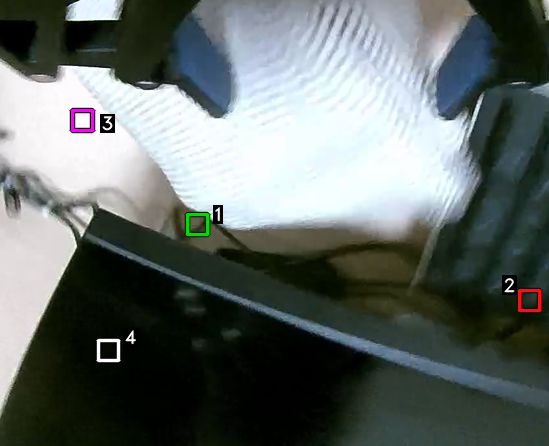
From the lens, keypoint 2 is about 21 cm away.
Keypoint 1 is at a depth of 40 cm.
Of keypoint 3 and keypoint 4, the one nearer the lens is keypoint 4.
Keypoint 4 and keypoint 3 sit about 20 cm from each other.
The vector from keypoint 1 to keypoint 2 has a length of 26 cm.
